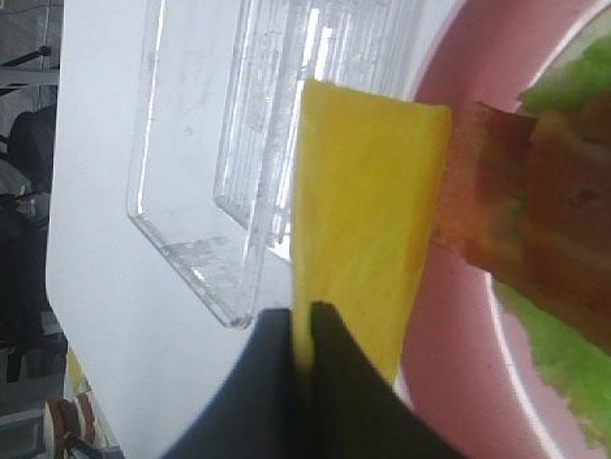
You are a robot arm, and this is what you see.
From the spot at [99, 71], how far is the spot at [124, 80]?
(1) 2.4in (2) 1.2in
1
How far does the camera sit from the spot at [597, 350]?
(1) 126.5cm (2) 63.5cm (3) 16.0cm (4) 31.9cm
3
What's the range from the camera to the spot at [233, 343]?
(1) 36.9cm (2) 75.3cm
1
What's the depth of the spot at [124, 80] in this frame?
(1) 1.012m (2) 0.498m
2
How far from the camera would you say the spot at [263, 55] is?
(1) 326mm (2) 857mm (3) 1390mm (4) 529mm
1
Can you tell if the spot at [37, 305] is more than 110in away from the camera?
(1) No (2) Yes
1
